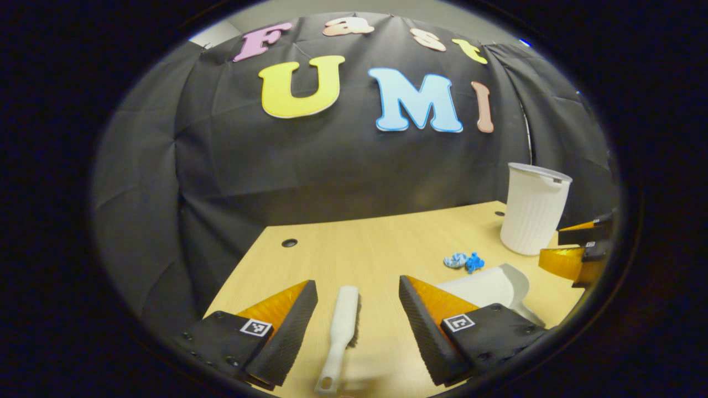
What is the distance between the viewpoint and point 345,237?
0.591m

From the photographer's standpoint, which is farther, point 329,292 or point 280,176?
point 280,176

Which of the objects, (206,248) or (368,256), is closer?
(368,256)

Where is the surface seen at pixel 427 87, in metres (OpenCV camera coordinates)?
(0.332, -0.587, 0.585)

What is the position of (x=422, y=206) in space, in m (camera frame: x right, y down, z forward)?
(0.321, 0.024, 0.783)

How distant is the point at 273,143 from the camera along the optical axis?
0.581m

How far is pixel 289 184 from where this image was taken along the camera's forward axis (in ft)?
2.121

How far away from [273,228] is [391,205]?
1.687 ft

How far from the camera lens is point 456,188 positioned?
78.1cm

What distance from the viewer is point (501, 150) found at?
2.489 feet

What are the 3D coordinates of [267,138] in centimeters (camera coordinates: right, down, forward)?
(-32.5, -27.0, 56.8)

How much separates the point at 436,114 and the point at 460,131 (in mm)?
164

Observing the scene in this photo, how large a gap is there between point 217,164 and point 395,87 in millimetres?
821

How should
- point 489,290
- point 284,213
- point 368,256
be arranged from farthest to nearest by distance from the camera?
point 284,213
point 368,256
point 489,290

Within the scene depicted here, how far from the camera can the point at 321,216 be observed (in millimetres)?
717

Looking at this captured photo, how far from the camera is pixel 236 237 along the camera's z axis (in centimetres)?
68.0

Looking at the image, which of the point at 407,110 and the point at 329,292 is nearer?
the point at 329,292

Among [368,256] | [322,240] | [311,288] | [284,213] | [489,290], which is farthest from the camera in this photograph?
[284,213]

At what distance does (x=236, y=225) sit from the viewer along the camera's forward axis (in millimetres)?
660

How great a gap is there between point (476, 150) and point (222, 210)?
1275mm

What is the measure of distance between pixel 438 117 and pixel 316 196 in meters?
0.669

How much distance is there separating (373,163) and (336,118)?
246 millimetres

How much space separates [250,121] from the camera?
528 millimetres
